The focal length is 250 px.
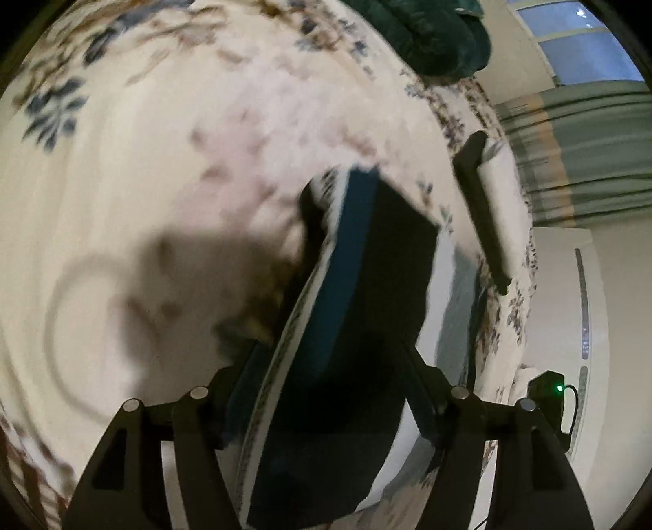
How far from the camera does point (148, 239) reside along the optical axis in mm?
103

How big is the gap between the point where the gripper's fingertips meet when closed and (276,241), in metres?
0.07

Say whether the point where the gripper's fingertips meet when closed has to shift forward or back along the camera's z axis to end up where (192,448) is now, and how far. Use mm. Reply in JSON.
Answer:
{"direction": "back", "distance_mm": 84}

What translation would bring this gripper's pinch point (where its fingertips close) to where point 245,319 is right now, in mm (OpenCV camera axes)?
(-46, -11, 4)

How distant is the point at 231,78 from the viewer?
13.2 centimetres

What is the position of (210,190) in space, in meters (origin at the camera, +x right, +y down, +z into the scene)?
(-0.067, -0.049, 0.125)

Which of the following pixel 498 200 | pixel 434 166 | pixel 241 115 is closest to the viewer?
pixel 241 115

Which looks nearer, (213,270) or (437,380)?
(437,380)

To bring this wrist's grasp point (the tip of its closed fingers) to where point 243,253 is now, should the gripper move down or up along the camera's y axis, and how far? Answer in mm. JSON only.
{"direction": "up", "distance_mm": 48}

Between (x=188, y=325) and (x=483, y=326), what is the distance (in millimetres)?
456

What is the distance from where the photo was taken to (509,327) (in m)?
0.52

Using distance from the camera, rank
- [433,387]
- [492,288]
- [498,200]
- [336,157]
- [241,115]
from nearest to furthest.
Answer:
[433,387]
[241,115]
[336,157]
[498,200]
[492,288]

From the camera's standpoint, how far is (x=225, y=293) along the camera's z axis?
0.13 meters

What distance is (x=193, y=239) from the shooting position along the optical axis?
0.12m

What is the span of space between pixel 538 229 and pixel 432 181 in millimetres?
1425

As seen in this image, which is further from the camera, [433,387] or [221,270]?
[221,270]

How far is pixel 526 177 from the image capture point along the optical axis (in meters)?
1.04

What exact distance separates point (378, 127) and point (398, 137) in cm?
3.7

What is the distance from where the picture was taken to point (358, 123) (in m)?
0.21

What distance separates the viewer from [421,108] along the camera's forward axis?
31.7cm

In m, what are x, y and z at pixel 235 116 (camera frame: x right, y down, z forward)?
(-0.062, -0.108, 0.136)

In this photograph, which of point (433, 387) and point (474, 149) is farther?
point (474, 149)

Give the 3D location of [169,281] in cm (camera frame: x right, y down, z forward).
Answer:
(-8.1, 0.3, 11.0)

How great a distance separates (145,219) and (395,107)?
0.31 metres

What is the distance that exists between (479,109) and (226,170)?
858 millimetres

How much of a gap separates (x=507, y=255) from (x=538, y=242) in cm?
107.4

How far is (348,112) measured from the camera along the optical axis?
20.4 centimetres
